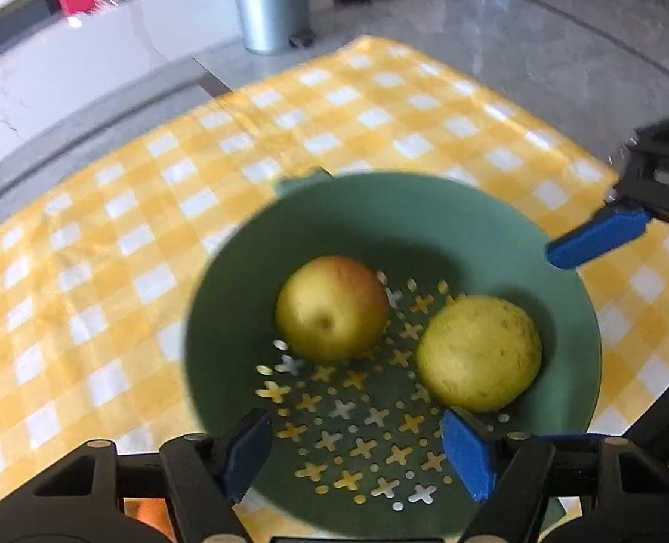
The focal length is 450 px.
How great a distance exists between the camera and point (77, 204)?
0.371 m

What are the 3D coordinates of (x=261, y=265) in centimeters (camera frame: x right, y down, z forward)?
(-3.9, -0.3, 23.6)

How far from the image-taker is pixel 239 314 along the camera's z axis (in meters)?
0.227

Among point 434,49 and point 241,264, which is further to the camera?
point 434,49

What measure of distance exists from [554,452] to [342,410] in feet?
0.547

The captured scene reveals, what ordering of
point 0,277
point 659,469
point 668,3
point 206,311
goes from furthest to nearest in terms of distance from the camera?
1. point 668,3
2. point 0,277
3. point 206,311
4. point 659,469

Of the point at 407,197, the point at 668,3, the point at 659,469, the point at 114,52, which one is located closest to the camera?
the point at 659,469

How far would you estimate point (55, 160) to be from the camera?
1153mm

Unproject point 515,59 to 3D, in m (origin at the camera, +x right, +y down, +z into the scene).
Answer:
(0.604, -0.737, 1.304)

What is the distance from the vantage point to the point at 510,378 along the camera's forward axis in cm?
19.0

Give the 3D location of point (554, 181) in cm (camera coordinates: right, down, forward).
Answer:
(18.5, -8.0, 34.0)

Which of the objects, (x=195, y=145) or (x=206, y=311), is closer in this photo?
(x=206, y=311)

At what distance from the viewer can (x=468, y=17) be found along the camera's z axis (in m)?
1.550

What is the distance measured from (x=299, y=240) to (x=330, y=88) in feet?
0.862

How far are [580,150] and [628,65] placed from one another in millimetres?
1515

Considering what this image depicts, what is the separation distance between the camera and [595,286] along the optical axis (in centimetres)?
27.5

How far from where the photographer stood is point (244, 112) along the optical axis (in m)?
0.427

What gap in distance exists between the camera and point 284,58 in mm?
1358

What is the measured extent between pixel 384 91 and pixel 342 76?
5.8 centimetres

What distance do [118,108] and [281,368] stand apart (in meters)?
1.376

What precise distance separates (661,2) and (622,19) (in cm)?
117.6

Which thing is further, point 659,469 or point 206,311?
point 206,311

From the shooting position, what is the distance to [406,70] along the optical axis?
460 mm
